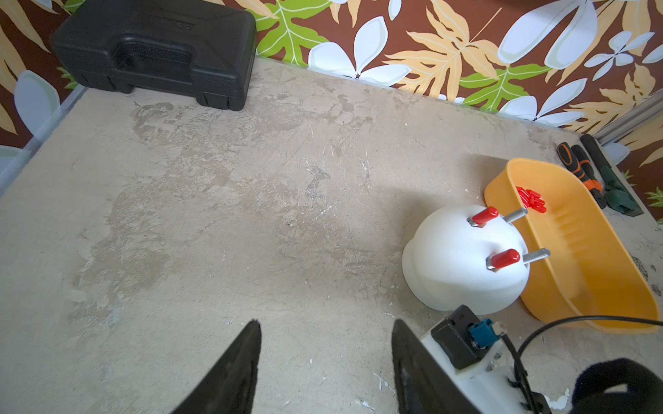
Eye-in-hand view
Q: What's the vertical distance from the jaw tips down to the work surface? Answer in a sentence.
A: I'd estimate 18.4 centimeters.
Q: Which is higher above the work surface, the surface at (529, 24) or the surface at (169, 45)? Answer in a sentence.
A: The surface at (529, 24) is higher.
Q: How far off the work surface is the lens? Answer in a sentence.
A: The camera is at 28.9 centimeters.
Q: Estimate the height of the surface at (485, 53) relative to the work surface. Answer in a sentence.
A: It's 9.1 centimeters up.
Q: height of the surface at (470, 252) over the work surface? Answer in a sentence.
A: Its height is 10.6 centimeters.
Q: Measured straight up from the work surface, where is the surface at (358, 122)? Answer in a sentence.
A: Its height is 0.0 centimeters.
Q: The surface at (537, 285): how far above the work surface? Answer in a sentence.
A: Its height is 4.0 centimeters.
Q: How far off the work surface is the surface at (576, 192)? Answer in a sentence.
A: It's 5.4 centimeters up.
